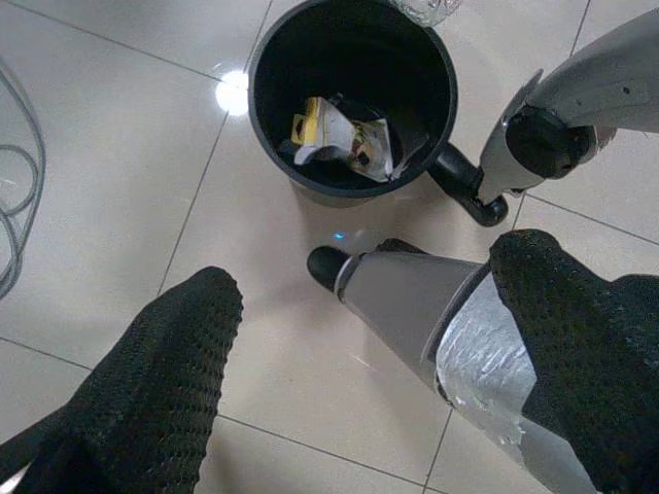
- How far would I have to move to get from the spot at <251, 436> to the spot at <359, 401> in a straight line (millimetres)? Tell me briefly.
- It's about 181 mm.
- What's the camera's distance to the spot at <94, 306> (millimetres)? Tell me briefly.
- 665 mm or so.
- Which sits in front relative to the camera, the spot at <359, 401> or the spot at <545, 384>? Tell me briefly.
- The spot at <545, 384>, I think.
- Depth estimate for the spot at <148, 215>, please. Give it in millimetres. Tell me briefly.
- Estimated at 677 mm.
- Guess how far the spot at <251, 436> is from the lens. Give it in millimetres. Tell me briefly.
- The camera is 666 mm from the spot at <251, 436>.
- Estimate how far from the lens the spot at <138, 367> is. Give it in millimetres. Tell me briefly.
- About 63 mm from the camera.
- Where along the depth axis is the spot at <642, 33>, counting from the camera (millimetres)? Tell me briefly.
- It's about 276 mm away.
